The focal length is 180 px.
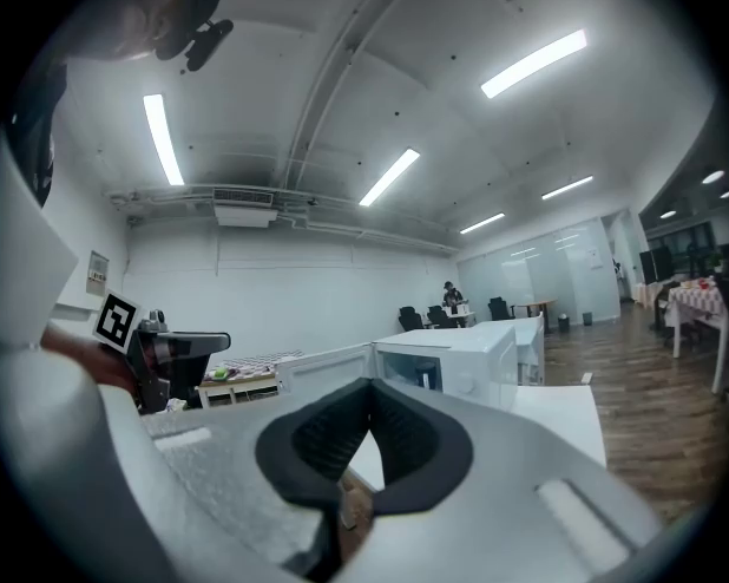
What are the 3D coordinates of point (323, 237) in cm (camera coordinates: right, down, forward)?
(-91.2, -119.8, 384.3)

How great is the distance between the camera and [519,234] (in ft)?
13.190

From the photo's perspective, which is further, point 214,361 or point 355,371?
point 214,361

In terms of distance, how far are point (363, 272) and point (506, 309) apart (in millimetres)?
4275

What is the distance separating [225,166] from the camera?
2.109 metres

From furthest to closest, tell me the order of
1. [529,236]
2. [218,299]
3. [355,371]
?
[529,236] > [218,299] > [355,371]

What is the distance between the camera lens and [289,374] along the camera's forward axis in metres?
0.514

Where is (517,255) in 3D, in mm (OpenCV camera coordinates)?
(4446, -1057, 4162)

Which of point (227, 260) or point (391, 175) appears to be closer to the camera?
point (391, 175)

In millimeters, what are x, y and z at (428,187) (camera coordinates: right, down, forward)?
(1539, -2530, 3791)

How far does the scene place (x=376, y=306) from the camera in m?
4.192

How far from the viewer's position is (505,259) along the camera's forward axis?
4.476 meters

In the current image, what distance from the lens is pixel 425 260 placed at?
539.0cm

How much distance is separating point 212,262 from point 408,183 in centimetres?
433.7

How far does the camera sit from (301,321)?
3.309m

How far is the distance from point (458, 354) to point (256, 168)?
3.571m

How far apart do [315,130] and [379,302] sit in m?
3.535

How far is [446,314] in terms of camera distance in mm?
3978

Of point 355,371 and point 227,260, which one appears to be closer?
point 355,371

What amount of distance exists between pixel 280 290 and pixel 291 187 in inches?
79.45

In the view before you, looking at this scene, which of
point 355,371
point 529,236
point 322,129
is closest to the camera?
point 355,371

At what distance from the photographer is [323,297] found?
11.852ft

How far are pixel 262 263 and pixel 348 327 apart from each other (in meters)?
2.155
